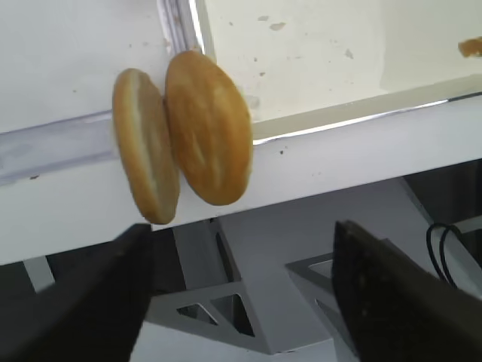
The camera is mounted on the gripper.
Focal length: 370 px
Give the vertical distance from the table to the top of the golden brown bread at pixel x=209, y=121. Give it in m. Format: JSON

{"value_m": 0.093}

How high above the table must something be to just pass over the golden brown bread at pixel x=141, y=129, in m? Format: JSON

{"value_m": 0.098}

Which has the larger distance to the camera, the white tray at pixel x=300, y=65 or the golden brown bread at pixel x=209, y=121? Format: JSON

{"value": "white tray"}

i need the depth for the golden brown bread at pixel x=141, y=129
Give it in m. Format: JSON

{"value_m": 0.184}

